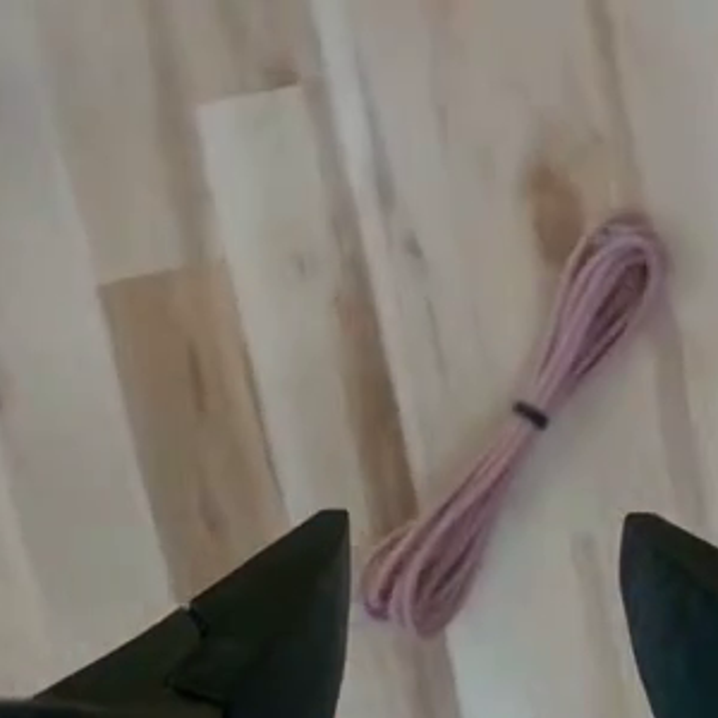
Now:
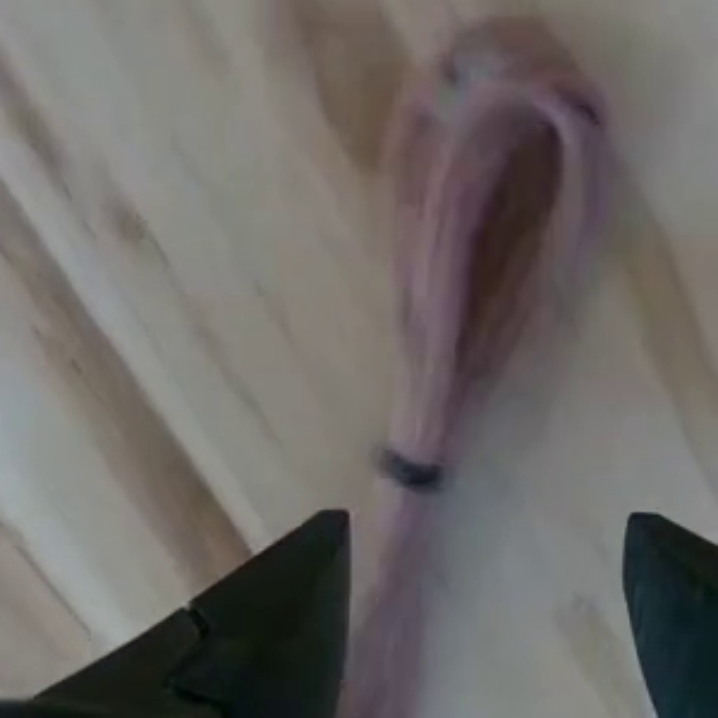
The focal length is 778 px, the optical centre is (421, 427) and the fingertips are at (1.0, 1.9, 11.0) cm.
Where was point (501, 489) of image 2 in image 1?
[567, 446]
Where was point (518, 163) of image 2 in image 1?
[624, 279]
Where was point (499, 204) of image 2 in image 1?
[612, 296]
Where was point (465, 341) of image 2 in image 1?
[578, 360]
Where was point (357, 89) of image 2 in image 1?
[554, 228]
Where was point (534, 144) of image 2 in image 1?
[637, 273]
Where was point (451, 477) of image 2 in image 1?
[545, 428]
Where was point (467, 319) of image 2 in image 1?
[582, 351]
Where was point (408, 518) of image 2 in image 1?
[517, 443]
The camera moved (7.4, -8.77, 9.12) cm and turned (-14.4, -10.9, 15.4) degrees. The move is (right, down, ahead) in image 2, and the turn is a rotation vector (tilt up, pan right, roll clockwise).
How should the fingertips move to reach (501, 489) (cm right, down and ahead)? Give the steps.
Match in image 1: (567, 446)
Lens distortion: small
With the camera's turn undone = (567, 446) rotated by (14.4, 10.9, -15.4) degrees = (707, 180)
Shift in y = 180 - 489 = -309 px
Pixels from centre = 180 - 427 = -247 px
Depth = (focal length * move down - pixels from centre * move ahead) / shift = (778 * (-8.77) - (-247) * 9.12) / (-309) = (-6823.06 - (-2252.64)) / (-309) = -4570.42 / (-309) = 14.8 cm
Right of the camera = (x - centre x) * depth / focal length = (501 - 421) * 14.8 / 778 = 1.5 cm
Down from the camera = (y - centre y) * depth / focal length = (489 - 427) * 14.8 / 778 = 1.2 cm
Offset = (right, down, depth) - fingertips = (1.5, 1.2, 14.8) - (1.0, 1.9, 11.0) = (0.5, -0.7, 3.8) cm
Would the fingertips close on that exact spot? no
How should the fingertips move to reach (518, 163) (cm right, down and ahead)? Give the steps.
Match in image 1: (624, 279)
Lens distortion: small
With the camera's turn undone = (624, 279) rotated by (14.4, 10.9, -15.4) degrees = (735, -37)
Shift in x = 735 - 518 = 217 px
Pixels from centre = 735 - 421 = 314 px
Depth = (focal length * move right - pixels from centre * move ahead) / shift = (778 * 7.4 - 314 * 9.12) / 217 = (5757.2 - 2863.68) / 217 = 2893.52 / 217 = 13.3 cm
Right of the camera = (x - centre x) * depth / focal length = (518 - 421) * 13.3 / 778 = 1.7 cm
Down from the camera = (y - centre y) * depth / focal length = (163 - 427) * 13.3 / 778 = -4.5 cm
Offset = (right, down, depth) - fingertips = (1.7, -4.5, 13.3) - (1.0, 1.9, 11.0) = (0.7, -6.4, 2.3) cm
Would the fingertips close on that exact spot? no
